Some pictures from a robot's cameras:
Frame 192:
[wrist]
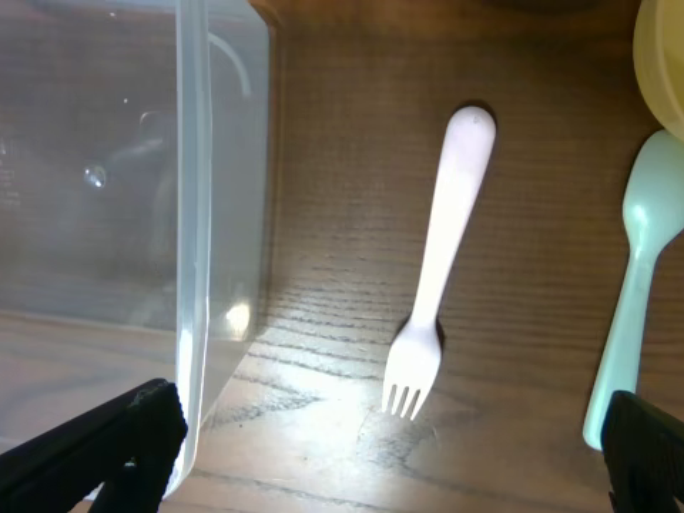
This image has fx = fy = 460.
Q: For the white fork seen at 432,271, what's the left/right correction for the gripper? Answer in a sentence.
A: That's 21mm right.
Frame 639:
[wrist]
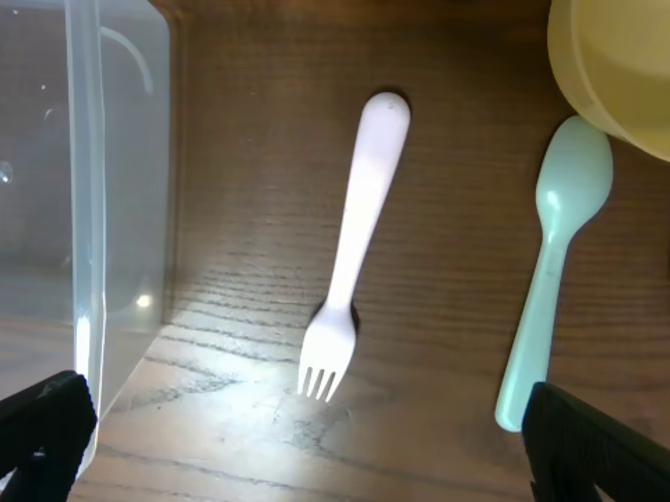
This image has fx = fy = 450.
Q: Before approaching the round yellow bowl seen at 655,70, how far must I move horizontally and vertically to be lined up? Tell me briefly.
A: Roughly 155mm right and 61mm up.
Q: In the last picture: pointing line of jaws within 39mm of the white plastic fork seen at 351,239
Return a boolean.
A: true
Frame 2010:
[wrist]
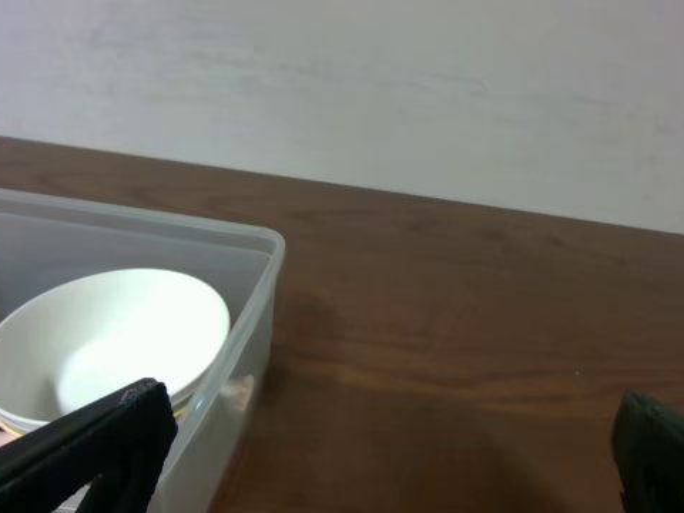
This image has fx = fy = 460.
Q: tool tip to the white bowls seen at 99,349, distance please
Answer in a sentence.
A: Distance is 240mm.
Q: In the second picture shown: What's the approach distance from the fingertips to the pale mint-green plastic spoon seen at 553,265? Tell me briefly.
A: 122mm more.
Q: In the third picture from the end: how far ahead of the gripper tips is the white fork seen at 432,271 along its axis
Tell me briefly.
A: 127mm.
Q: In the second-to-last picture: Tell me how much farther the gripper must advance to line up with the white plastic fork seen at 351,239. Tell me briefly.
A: About 129mm along the axis.
